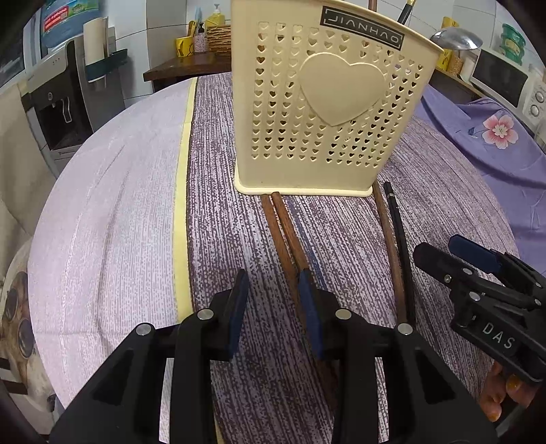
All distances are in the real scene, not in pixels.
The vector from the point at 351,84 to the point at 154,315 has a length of 7 in.
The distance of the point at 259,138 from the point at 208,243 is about 3 in.
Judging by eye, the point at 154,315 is 4 in from the camera.
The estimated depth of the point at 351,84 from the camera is 4 in.
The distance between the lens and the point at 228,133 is 9 in.
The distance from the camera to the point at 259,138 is 5 in.
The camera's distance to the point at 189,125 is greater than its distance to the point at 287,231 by 3 in.
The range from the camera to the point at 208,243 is 6 in.
